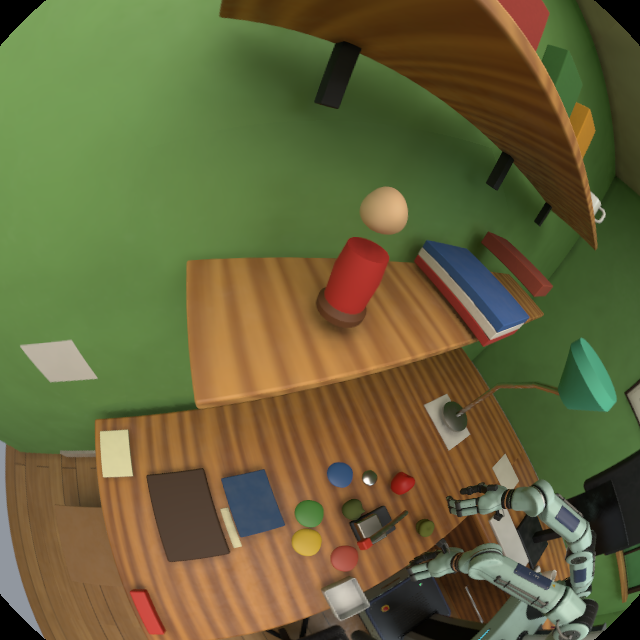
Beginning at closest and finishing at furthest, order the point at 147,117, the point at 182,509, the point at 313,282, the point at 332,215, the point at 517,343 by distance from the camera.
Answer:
the point at 147,117
the point at 313,282
the point at 332,215
the point at 182,509
the point at 517,343

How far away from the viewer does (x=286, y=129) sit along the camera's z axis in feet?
1.132

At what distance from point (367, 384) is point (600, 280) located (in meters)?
2.295

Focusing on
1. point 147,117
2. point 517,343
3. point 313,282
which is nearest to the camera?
point 147,117

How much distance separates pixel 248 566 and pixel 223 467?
37.7 centimetres

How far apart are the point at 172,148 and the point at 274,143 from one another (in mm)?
174

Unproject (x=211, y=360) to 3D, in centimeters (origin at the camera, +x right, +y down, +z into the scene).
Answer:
(-13.9, 5.2, 30.3)

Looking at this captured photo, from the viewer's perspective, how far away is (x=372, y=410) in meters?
1.095

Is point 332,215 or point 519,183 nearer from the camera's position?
point 332,215

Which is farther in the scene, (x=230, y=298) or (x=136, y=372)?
(x=136, y=372)

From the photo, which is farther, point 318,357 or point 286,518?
point 286,518

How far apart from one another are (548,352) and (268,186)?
272.6cm

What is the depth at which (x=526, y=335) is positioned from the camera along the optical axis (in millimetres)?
1972

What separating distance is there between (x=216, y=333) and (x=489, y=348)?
114.46 inches

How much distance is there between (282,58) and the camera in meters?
0.239

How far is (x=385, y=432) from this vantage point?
103.3 centimetres

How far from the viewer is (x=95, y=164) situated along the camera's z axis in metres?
0.240

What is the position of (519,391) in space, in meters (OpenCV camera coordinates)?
(2.115, 0.758, 2.037)

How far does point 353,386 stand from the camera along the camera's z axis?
1158mm

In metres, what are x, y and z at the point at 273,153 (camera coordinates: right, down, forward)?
(-0.081, -0.291, 0.373)

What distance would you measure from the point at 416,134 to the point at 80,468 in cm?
227.1

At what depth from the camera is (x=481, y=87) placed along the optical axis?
0.166m

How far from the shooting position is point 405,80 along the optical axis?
311 millimetres
